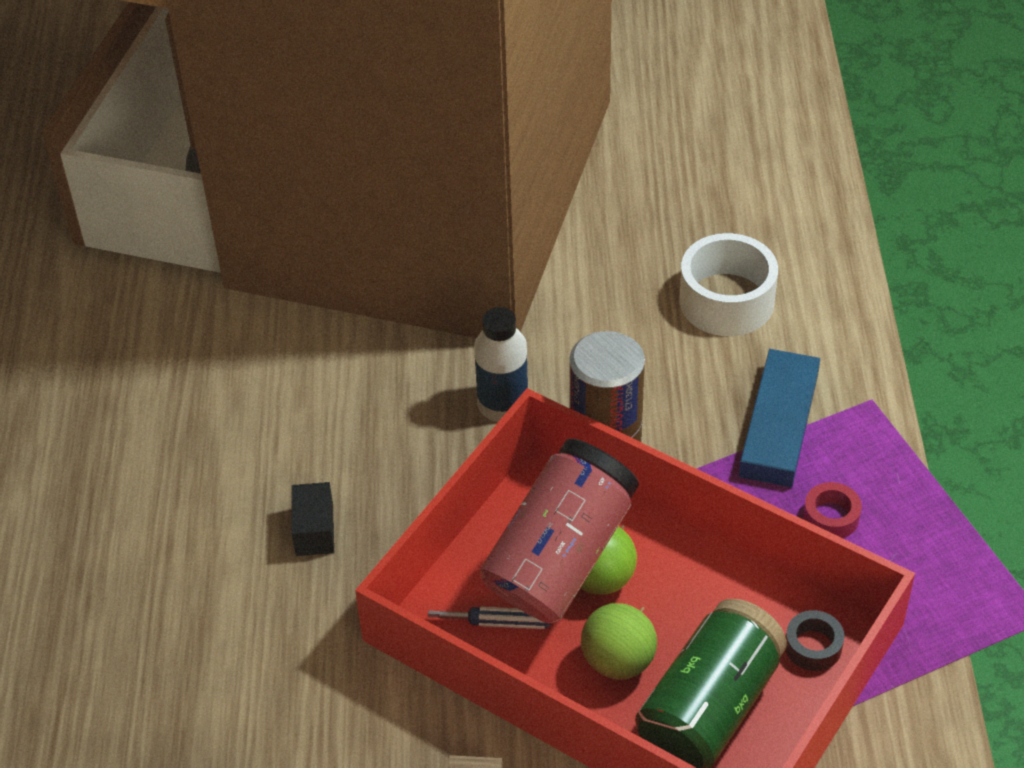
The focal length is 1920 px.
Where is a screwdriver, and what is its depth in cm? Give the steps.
Position in the image: (493, 617)
Edges: (428, 613), (535, 618)
Size in pixels = √((535 - 428)² + (618 - 613)²) = 107 px
True size ≈ 9.2 cm
Distance from the camera = focal length · true size / size in pixels = 1920 · 9.2 / 107 = 165.1 cm
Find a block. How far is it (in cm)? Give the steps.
Position in the image: (779, 418)
Edges: (753, 411), (806, 423)
Size in pixels = √((806 - 753)² + (423 - 411)²) = 54 px
True size ≈ 5.0 cm
Distance from the camera = focal length · true size / size in pixels = 1920 · 5.0 / 54 = 177.8 cm
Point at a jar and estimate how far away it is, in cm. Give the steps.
Position in the image: (559, 530)
Edges: (513, 605), (607, 454)
Size in pixels = √((607 - 513)² + (605 - 454)²) = 178 px
True size ≈ 14.5 cm
Distance from the camera = focal length · true size / size in pixels = 1920 · 14.5 / 178 = 156.4 cm
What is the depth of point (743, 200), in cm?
198.3
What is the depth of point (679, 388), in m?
1.816
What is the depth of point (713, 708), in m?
1.504
